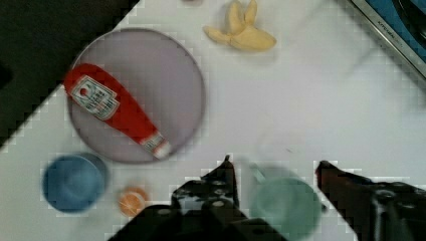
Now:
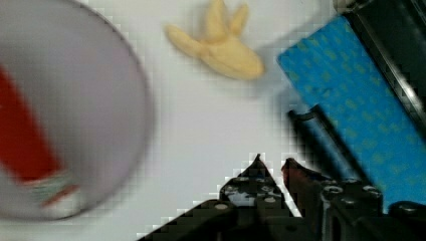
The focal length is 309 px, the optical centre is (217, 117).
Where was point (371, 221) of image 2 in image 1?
on the gripper
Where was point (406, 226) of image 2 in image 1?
on the gripper
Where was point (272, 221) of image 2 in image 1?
on the gripper
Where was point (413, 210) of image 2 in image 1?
on the gripper
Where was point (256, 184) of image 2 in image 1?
on the gripper
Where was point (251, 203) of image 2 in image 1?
on the gripper
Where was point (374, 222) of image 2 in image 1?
on the gripper
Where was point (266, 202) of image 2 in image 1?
on the gripper
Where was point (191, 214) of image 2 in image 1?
on the gripper
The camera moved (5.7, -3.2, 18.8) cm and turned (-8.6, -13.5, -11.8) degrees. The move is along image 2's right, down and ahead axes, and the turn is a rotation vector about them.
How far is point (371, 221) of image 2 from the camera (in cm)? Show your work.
Match in image 1: it moves with the camera, so can't triangulate
Depth: about 9.7 cm
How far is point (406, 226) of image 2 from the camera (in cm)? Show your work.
Match in image 1: it moves with the camera, so can't triangulate
Depth: about 8.9 cm
